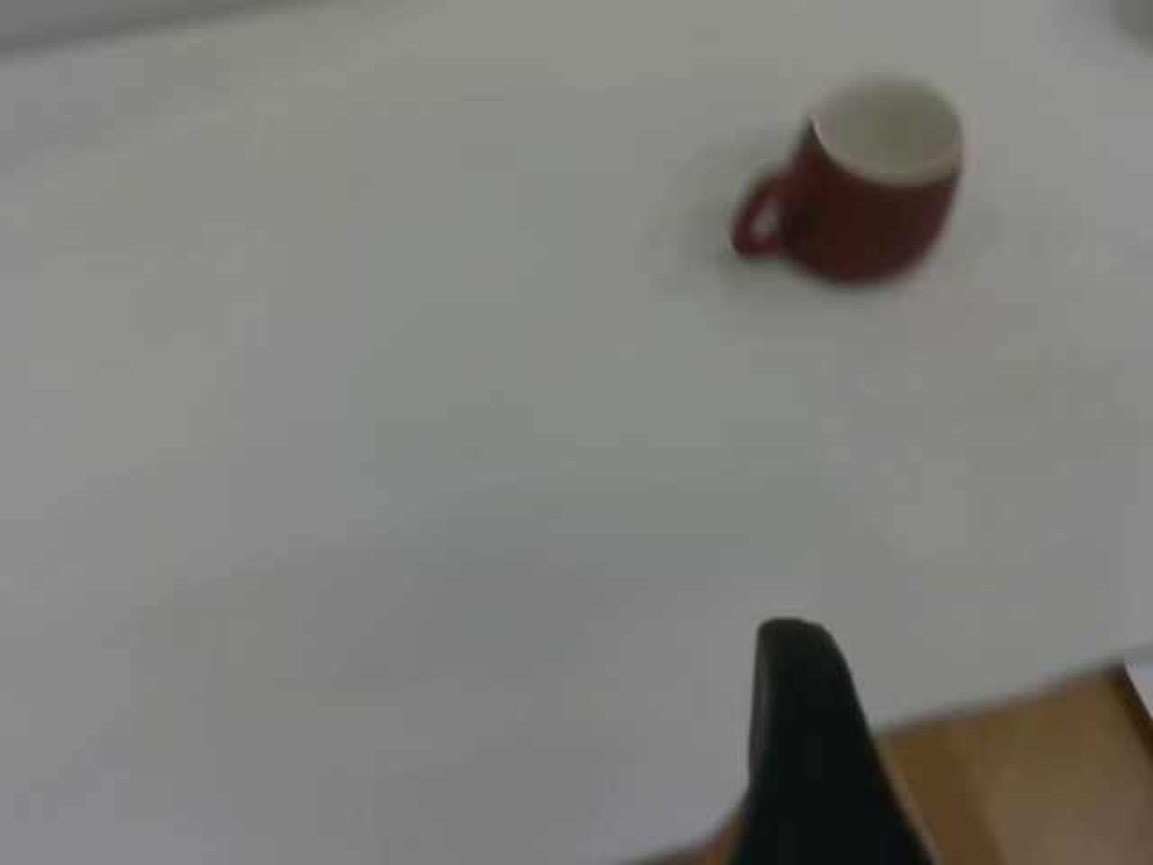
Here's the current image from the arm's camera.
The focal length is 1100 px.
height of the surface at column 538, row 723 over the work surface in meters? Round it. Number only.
0.00

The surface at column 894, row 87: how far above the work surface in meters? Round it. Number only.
0.08

